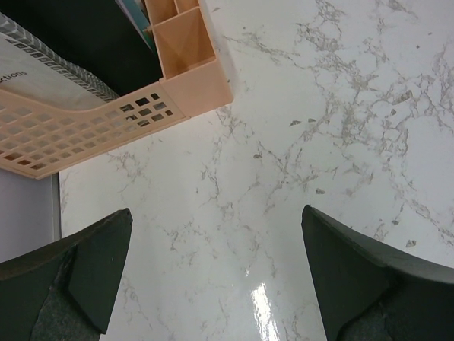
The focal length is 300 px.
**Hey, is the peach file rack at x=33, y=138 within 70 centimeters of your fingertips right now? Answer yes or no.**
yes

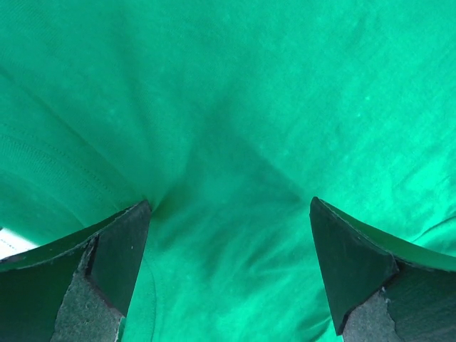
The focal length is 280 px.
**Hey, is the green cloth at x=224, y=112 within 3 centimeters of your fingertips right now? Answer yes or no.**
no

